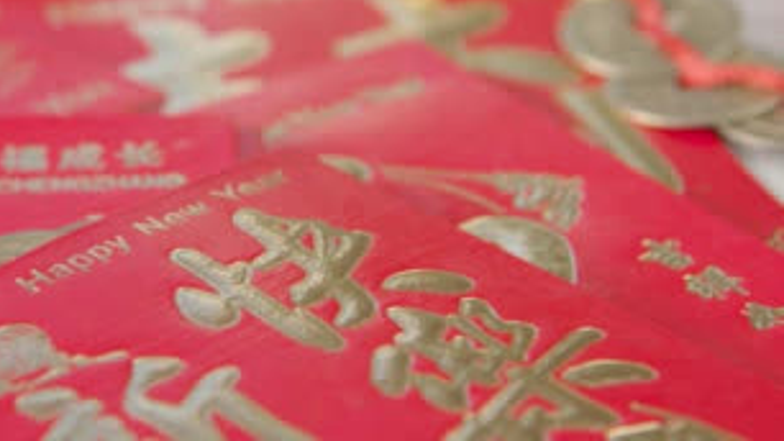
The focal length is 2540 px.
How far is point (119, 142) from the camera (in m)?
0.308
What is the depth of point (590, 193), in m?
0.298
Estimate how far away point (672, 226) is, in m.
0.291
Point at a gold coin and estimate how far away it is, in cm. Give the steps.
Pixel: (634, 49)
Opposite edges: (559, 42), (739, 19)
Span in pixels = √((739 − 559)² + (42 − 19)²) = 181 px
Physical span ≈ 2.4 cm
Depth = focal length × physical span ÷ span in pixels = 2540 × 2.4 ÷ 181 = 33.7 cm
